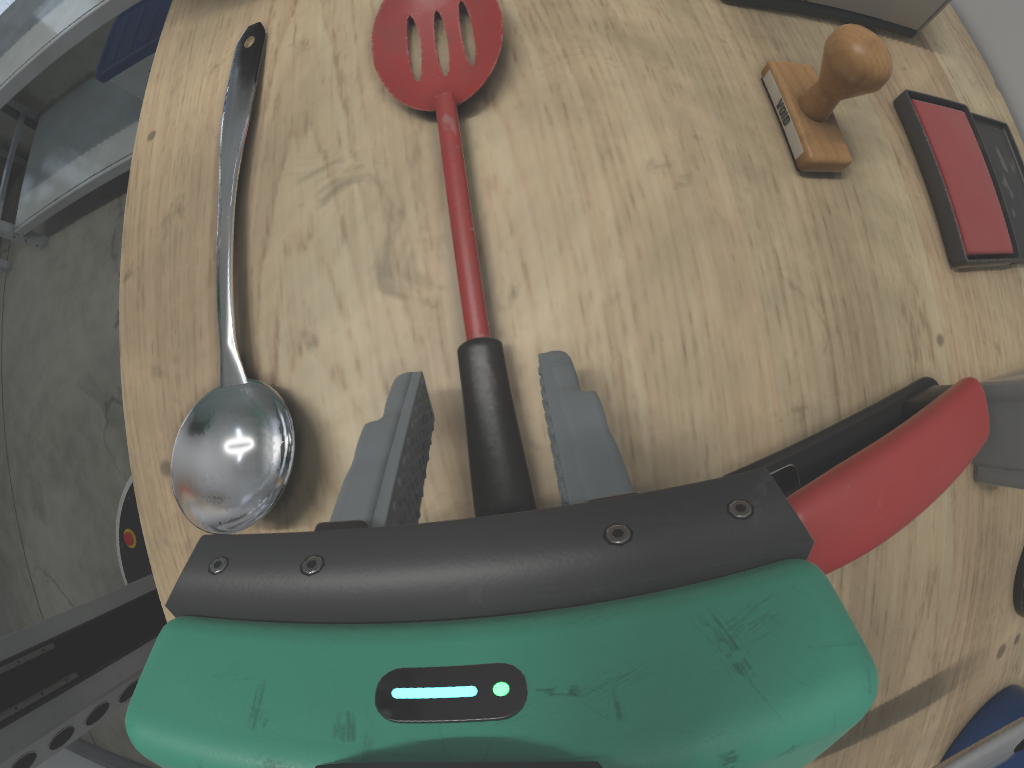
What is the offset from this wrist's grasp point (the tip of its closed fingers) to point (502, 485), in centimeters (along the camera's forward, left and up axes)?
(1.0, -0.6, -3.7)

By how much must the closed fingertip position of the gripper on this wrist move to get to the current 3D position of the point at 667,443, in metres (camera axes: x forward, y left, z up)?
(0.024, -0.073, -0.024)

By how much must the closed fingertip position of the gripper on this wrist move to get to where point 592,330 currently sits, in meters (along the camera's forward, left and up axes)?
(0.027, -0.042, 0.023)

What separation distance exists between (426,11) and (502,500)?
24.2 cm

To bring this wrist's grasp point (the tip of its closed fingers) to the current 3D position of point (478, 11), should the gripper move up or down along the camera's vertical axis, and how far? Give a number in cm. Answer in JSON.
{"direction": "up", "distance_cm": 18.6}

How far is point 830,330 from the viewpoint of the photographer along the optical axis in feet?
0.62

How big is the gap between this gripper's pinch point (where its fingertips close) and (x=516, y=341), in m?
0.04

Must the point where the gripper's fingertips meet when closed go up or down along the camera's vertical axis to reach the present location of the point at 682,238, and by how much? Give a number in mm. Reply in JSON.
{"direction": "up", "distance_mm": 64}

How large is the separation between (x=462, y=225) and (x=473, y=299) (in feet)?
0.10

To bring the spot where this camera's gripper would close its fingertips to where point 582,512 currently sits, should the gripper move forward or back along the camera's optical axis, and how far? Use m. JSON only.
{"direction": "back", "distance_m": 0.089}

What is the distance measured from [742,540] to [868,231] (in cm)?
21.8

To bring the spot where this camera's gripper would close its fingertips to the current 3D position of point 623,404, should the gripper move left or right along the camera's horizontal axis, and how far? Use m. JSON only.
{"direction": "right", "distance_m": 0.055}

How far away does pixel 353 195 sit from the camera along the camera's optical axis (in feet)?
0.65

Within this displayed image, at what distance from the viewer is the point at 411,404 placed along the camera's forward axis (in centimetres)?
14.1

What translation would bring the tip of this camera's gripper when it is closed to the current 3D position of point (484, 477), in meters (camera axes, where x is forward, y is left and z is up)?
(0.011, 0.001, -0.034)

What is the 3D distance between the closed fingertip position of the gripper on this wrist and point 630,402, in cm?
6.3

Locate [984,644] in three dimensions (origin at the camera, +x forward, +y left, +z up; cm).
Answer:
(17.4, -32.2, -17.8)

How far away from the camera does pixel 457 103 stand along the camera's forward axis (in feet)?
0.61

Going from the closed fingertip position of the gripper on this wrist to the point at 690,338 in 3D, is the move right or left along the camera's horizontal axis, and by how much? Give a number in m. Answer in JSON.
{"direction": "right", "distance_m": 0.084}

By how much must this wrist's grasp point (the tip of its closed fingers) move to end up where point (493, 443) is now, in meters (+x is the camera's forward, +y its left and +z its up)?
(0.011, -0.003, -0.021)
